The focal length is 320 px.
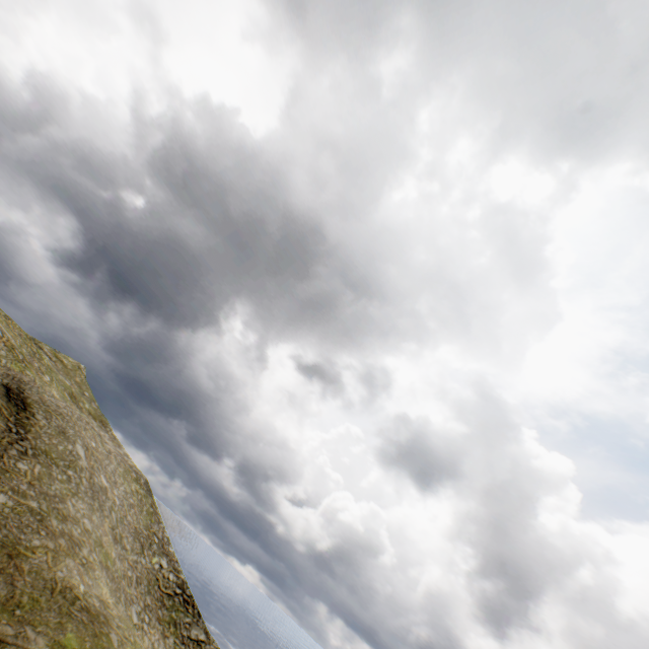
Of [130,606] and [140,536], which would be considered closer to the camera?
[130,606]

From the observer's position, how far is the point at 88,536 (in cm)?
2398

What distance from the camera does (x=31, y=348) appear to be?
141 feet

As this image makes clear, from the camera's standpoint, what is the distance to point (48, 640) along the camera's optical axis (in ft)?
49.1

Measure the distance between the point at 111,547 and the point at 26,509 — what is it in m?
11.1

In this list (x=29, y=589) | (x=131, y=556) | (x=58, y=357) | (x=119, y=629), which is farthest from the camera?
(x=58, y=357)

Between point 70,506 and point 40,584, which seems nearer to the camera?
point 40,584

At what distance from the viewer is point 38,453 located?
25.3m

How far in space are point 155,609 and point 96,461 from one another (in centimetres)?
1560

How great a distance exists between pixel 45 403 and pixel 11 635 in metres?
22.4

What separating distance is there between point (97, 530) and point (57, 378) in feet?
96.1

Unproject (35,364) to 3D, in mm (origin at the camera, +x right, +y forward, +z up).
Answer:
(-36174, 40688, -5022)

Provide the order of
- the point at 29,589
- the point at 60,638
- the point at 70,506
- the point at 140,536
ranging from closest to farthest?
the point at 60,638, the point at 29,589, the point at 70,506, the point at 140,536

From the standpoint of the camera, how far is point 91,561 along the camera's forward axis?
2228cm

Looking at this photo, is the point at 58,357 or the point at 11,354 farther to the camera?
the point at 58,357

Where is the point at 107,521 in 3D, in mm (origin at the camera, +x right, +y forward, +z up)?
(-19880, 29797, -18111)

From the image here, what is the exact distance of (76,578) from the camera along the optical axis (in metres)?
19.3

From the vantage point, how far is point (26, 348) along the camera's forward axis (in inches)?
1613

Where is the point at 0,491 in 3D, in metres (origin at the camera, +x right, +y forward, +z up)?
(-19.89, 19.92, -10.24)

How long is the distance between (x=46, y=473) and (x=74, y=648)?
13.6 metres

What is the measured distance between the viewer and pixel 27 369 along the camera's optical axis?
3522 centimetres

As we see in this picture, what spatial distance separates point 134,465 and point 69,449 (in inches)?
865

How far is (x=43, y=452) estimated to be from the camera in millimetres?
26016
